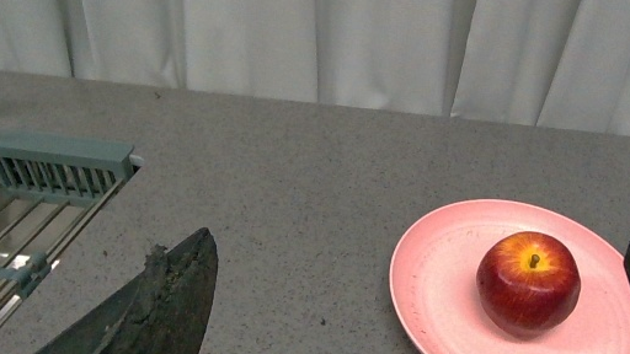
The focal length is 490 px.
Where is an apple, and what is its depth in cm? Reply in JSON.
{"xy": [528, 283], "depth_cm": 37.5}
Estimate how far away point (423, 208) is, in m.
0.556
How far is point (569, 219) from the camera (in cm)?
50.3
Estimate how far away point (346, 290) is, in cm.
45.1
